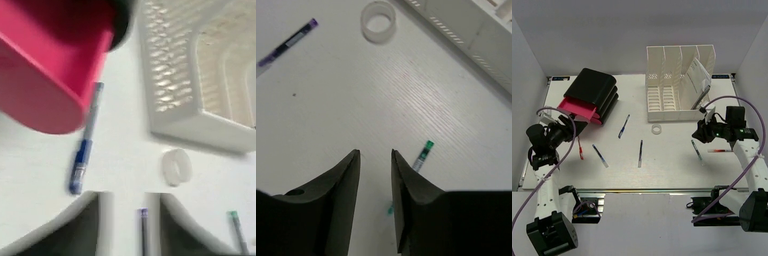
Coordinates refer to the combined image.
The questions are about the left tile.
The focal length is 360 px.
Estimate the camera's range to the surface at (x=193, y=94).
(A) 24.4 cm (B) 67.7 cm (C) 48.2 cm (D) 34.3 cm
(C) 48.2 cm

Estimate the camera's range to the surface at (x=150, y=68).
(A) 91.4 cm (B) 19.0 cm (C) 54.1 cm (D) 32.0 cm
(C) 54.1 cm

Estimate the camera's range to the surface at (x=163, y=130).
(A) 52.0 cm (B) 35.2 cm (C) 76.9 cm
(A) 52.0 cm

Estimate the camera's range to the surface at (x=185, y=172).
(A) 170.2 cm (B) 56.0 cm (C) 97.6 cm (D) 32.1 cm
(B) 56.0 cm

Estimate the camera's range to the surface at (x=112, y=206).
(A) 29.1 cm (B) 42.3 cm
(B) 42.3 cm

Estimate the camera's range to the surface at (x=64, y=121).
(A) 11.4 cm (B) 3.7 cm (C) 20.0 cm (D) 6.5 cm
(C) 20.0 cm

